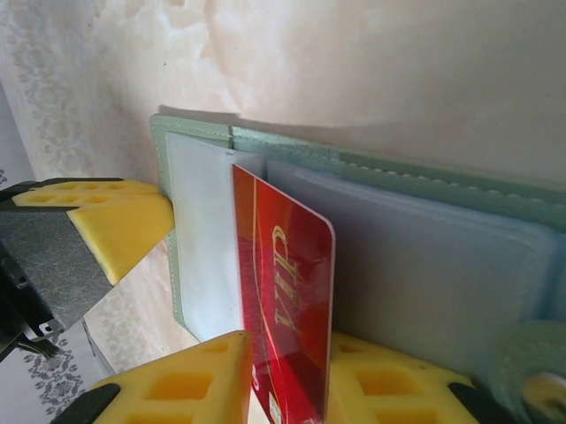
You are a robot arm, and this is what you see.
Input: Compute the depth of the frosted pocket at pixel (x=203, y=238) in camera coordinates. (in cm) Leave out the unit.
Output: 14.5
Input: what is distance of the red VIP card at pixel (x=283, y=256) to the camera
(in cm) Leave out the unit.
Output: 8.4
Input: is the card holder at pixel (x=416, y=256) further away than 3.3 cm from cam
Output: yes
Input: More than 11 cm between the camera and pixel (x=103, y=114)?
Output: yes
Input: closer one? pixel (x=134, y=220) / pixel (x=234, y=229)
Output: pixel (x=234, y=229)
